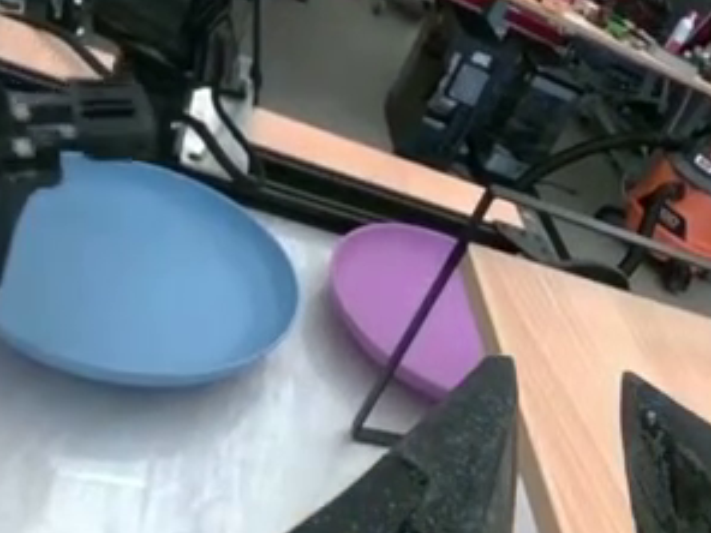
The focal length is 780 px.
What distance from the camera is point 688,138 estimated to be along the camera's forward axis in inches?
121.60

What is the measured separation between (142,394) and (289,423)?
8.0 centimetres

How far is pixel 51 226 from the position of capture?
488mm

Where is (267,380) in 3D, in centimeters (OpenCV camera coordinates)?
(-4.9, 6.7, 47.5)

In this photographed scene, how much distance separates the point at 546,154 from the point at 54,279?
2.743 meters

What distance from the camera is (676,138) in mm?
3098

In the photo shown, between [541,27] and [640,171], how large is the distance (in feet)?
2.475

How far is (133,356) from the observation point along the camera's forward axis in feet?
1.452

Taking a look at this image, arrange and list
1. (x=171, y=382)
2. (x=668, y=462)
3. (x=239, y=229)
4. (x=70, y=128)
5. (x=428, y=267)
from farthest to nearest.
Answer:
(x=428, y=267) > (x=239, y=229) > (x=171, y=382) > (x=70, y=128) > (x=668, y=462)

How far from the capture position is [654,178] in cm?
293.8

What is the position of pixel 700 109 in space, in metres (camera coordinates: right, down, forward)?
(1.480, -0.679, 3.144)

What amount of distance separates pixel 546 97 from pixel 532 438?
2.732 m

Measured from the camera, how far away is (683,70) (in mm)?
2932

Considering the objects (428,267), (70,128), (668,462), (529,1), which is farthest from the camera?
(529,1)

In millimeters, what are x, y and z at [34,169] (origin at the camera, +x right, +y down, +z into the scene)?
(-137, -43, 363)

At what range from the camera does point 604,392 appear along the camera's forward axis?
0.329 m

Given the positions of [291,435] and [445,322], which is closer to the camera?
[291,435]

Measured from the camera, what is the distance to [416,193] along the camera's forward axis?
720 millimetres

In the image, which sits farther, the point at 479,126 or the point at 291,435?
the point at 479,126

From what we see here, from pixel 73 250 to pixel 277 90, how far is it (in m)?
2.481

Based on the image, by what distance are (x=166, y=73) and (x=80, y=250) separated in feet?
0.509

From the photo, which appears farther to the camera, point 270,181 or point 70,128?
point 270,181

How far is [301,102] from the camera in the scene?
2.883 metres
